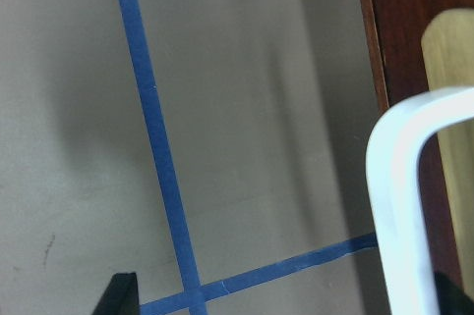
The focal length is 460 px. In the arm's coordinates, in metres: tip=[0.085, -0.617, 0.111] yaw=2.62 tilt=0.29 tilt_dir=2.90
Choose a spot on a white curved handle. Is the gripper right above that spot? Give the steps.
White curved handle: pixel (405, 128)
Spot straight below the gripper: (208, 210)
Error right in the picture ≈ 0.031 m
Error up in the picture ≈ 0.055 m
Picture right, in the arm's axes = (cos(yaw), sin(yaw)) = (cos(2.62), sin(2.62)) = (-0.867, 0.498)
Picture up, in the arm's axes = (-sin(yaw), cos(yaw)) = (-0.498, -0.867)
Move = error right × picture right + error up × picture up = 0.031 × (-0.867, 0.498) + 0.055 × (-0.498, -0.867) = (-0.054, -0.032) m
Goal = tip + move = (0.085, -0.617) + (-0.054, -0.032) = (0.031, -0.649) m
Distance to move = √((-0.054)² + (-0.032)²) = 0.063 m
Lined up (within 0.02 m)? 0.063 ≥ 0.02, so no
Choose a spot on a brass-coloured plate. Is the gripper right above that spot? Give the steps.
Brass-coloured plate: pixel (466, 42)
Spot straight below the gripper: (208, 210)
Error right in the picture ≈ 0.057 m
Error up in the picture ≈ 0.081 m
Picture right, in the arm's axes = (cos(yaw), sin(yaw)) = (cos(2.62), sin(2.62)) = (-0.867, 0.498)
Picture up, in the arm's axes = (-sin(yaw), cos(yaw)) = (-0.498, -0.867)
Move = error right × picture right + error up × picture up = 0.057 × (-0.867, 0.498) + 0.081 × (-0.498, -0.867) = (-0.090, -0.042) m
Goal = tip + move = (0.085, -0.617) + (-0.090, -0.042) = (-0.005, -0.659) m
Distance to move = √((-0.090)² + (-0.042)²) = 0.099 m
Lined up (within 0.02 m)? 0.099 ≥ 0.02, so no
